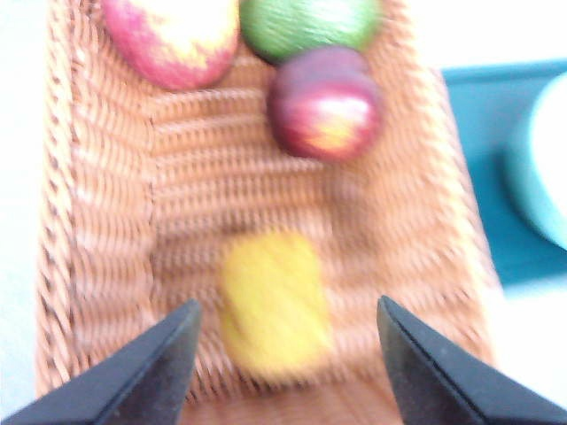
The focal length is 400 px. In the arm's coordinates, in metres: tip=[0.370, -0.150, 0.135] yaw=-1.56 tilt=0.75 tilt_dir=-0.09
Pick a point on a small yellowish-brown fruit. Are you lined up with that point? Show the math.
Small yellowish-brown fruit: at (273, 305)
Where the gripper would land if lowered vertically: (280, 330)
Offset right in the image ≈ -0.003 m
Offset up in the image ≈ 0.010 m
Image right, in the arm's axes = (cos(yaw), sin(yaw)) = (cos(-1.56), sin(-1.56)) = (0.011, -1.000)
Image up, in the arm's axes = (-sin(yaw), cos(yaw)) = (1.000, 0.011)
Move = offset right × image right + offset up × image up = -0.003 × (0.011, -1.000) + 0.010 × (1.000, 0.011) = (0.010, 0.003) m
Target = tip + move = (0.370, -0.150) + (0.010, 0.003) = (0.380, -0.147) m
Length of the move = √(0.010² + 0.003²) = 0.010 m
Lined up (within 0.02 m)? 0.010 < 0.02, so yes
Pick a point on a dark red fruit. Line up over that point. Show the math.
Dark red fruit: at (325, 103)
Where the gripper would land if lowered vertically: (280, 330)
Offset right in the image ≈ 0.021 m
Offset up in the image ≈ 0.108 m
Image right, in the arm's axes = (cos(yaw), sin(yaw)) = (cos(-1.56), sin(-1.56)) = (0.011, -1.000)
Image up, in the arm's axes = (-sin(yaw), cos(yaw)) = (1.000, 0.011)
Move = offset right × image right + offset up × image up = 0.021 × (0.011, -1.000) + 0.108 × (1.000, 0.011) = (0.108, -0.020) m
Target = tip + move = (0.370, -0.150) + (0.108, -0.020) = (0.478, -0.170) m
Length of the move = √(0.108² + (-0.020)²) = 0.110 m
Lined up already (within 0.02 m)? 0.110 ≥ 0.02, so no
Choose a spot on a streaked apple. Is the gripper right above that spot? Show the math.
Streaked apple: at (173, 40)
Where the gripper would land if lowered vertically: (280, 330)
Offset right in the image ≈ -0.056 m
Offset up in the image ≈ 0.139 m
Image right, in the arm's axes = (cos(yaw), sin(yaw)) = (cos(-1.56), sin(-1.56)) = (0.011, -1.000)
Image up, in the arm's axes = (-sin(yaw), cos(yaw)) = (1.000, 0.011)
Move = offset right × image right + offset up × image up = -0.056 × (0.011, -1.000) + 0.139 × (1.000, 0.011) = (0.138, 0.058) m
Target = tip + move = (0.370, -0.150) + (0.138, 0.058) = (0.508, -0.092) m
Length of the move = √(0.138² + 0.058²) = 0.150 m
Lined up (within 0.02 m)? 0.150 ≥ 0.02, so no
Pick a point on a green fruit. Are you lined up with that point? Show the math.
Green fruit: at (306, 22)
Where the gripper would land if lowered vertically: (280, 330)
Offset right in the image ≈ 0.013 m
Offset up in the image ≈ 0.162 m
Image right, in the arm's axes = (cos(yaw), sin(yaw)) = (cos(-1.56), sin(-1.56)) = (0.011, -1.000)
Image up, in the arm's axes = (-sin(yaw), cos(yaw)) = (1.000, 0.011)
Move = offset right × image right + offset up × image up = 0.013 × (0.011, -1.000) + 0.162 × (1.000, 0.011) = (0.162, -0.011) m
Target = tip + move = (0.370, -0.150) + (0.162, -0.011) = (0.532, -0.161) m
Length of the move = √(0.162² + (-0.011)²) = 0.162 m
Lined up (within 0.02 m)? 0.162 ≥ 0.02, so no
